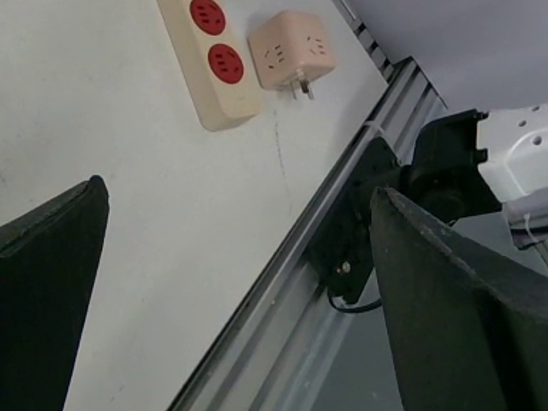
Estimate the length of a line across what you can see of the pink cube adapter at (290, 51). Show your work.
Actual size ≈ 7.7 cm
Edge pixels: (278, 13), (304, 92)
Size in the image = sqrt((304 - 278)^2 + (92 - 13)^2) = 83 px
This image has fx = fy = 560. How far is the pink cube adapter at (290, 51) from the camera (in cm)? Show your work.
Depth = focal length * actual size / size in the image = 560 * 7.7 / 83 = 52.0 cm
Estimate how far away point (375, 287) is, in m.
0.536
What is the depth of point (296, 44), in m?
0.503
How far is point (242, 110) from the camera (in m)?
0.463
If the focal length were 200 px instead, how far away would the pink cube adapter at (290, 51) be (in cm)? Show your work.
Depth = focal length * actual size / size in the image = 200 * 7.7 / 83 = 18.6 cm
